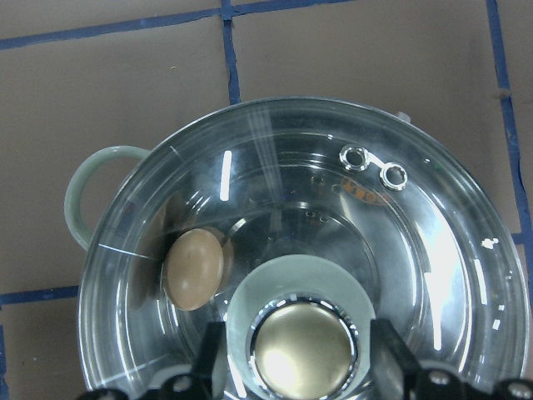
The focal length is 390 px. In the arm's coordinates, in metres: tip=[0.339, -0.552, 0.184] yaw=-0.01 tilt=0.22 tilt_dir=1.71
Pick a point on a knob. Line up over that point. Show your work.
Knob: at (304, 351)
Where the gripper would land: (296, 339)
Offset right in the image ~ 0.002 m
Offset up in the image ~ -0.003 m
Image right, in the arm's axes = (cos(yaw), sin(yaw)) = (cos(-0.01), sin(-0.01)) = (1.000, -0.010)
Image up, in the arm's axes = (-sin(yaw), cos(yaw)) = (0.010, 1.000)
Move = offset right * image right + offset up * image up = 0.002 * (1.000, -0.010) + (-0.003) * (0.010, 1.000) = (0.002, -0.003) m
Goal = tip + move = (0.339, -0.552) + (0.002, -0.003) = (0.341, -0.555) m
Length of the move = sqrt(0.002**2 + (-0.003)**2) = 0.004 m
Lined up before moving (within 0.02 m)? 0.004 < 0.02, so yes
